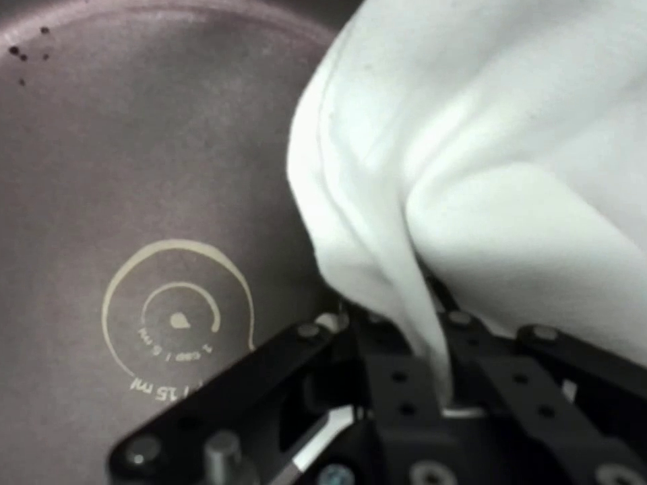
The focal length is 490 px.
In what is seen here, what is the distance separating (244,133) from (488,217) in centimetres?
8.7

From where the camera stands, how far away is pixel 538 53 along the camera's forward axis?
0.140m

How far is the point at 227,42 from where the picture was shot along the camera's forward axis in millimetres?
170

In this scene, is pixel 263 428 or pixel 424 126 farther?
pixel 424 126

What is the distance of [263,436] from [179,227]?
9.8 cm

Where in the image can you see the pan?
(34, 202)

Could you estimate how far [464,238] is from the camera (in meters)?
0.148

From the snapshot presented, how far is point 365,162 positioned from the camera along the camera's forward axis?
14.2cm

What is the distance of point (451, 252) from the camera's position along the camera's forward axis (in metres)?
0.149

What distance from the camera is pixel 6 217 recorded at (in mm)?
172

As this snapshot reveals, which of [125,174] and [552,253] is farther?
[125,174]

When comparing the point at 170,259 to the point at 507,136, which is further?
the point at 170,259

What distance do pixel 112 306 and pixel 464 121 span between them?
0.136 meters

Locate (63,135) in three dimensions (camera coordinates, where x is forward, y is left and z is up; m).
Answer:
(0.170, 0.092, 0.038)

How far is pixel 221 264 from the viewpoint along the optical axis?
179mm

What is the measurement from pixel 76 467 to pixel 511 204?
18.2cm

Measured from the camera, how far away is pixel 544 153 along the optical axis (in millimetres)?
151

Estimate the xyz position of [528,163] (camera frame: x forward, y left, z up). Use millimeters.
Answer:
(150, -61, 24)
